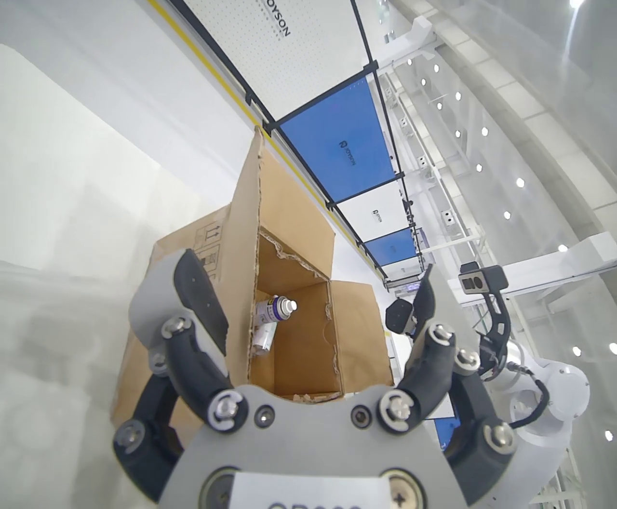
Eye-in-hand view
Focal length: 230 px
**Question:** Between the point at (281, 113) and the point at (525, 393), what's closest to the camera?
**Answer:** the point at (525, 393)

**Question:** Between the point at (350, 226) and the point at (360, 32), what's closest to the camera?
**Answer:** the point at (360, 32)

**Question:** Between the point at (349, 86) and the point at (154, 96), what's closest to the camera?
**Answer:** the point at (154, 96)

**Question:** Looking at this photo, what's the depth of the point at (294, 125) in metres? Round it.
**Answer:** 2.3 metres

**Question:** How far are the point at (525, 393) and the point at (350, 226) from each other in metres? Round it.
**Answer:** 3.6 metres

